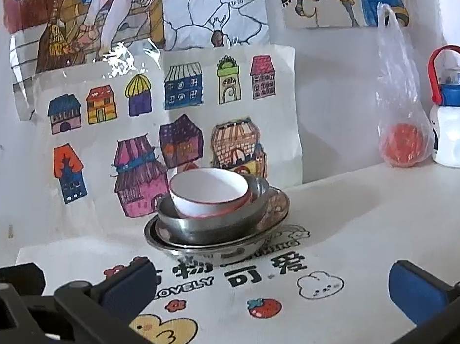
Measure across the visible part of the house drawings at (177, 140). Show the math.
Physical size: about 6.1 cm
Endpoints: (160, 146), (202, 133)
Size in the image = sqrt((202 - 160)^2 + (146 - 133)^2) = 44 px
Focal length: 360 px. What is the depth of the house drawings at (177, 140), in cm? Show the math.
Distance = focal length * physical size / size in the image = 360 * 6.1 / 44 = 49.9 cm
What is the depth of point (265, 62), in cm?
50.6
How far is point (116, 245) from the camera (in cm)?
42.2
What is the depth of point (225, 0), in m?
0.464
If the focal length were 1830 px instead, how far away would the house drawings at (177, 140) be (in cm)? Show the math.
Distance = focal length * physical size / size in the image = 1830 * 6.1 / 44 = 253.7 cm
